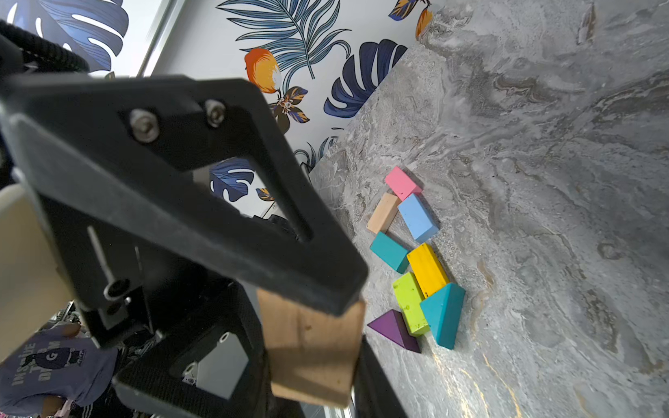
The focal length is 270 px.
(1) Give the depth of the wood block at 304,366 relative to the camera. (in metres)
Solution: 0.082m
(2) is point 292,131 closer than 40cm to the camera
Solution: no
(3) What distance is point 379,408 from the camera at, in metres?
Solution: 0.068m
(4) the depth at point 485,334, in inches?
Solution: 10.7in
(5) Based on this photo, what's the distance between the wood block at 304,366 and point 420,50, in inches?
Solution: 22.8in
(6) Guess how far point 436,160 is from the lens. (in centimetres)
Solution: 39.5cm
